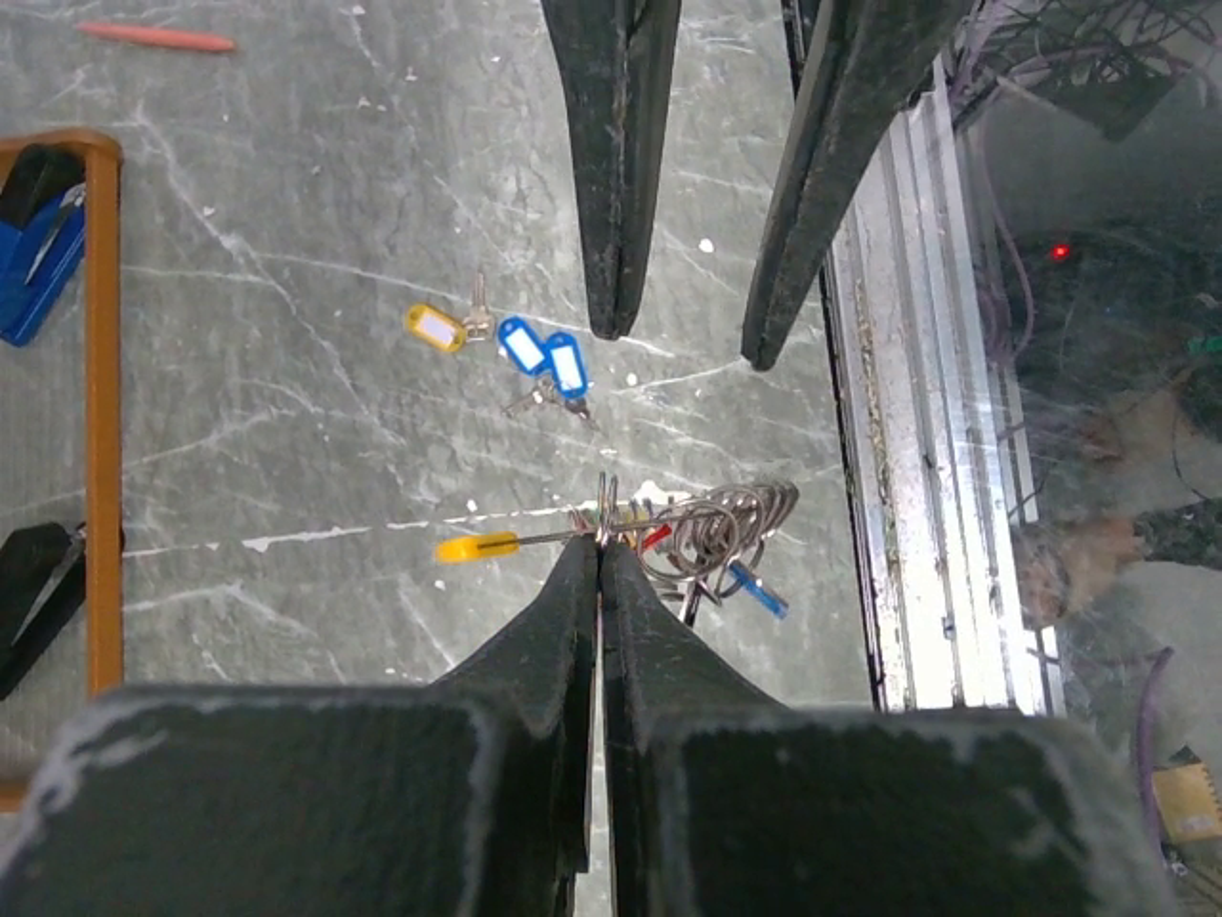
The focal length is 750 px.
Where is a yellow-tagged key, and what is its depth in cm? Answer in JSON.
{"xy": [426, 323], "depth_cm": 54.0}
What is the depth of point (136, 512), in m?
0.56
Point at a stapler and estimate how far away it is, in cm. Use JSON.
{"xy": [44, 186], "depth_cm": 53.8}
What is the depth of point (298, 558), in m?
0.54
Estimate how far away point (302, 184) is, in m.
0.57
